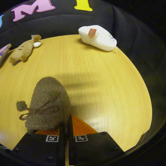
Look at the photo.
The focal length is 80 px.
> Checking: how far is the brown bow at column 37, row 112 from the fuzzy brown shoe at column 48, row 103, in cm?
~2.6 cm
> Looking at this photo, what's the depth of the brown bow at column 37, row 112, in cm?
Maybe 9.7 cm.
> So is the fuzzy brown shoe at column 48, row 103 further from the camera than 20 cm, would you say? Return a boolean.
false
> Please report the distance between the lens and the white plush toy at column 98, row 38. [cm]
It's roughly 26.5 cm from the lens.
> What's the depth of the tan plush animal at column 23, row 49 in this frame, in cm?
The tan plush animal at column 23, row 49 sits about 25.0 cm away.
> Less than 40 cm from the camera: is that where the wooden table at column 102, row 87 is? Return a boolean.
true
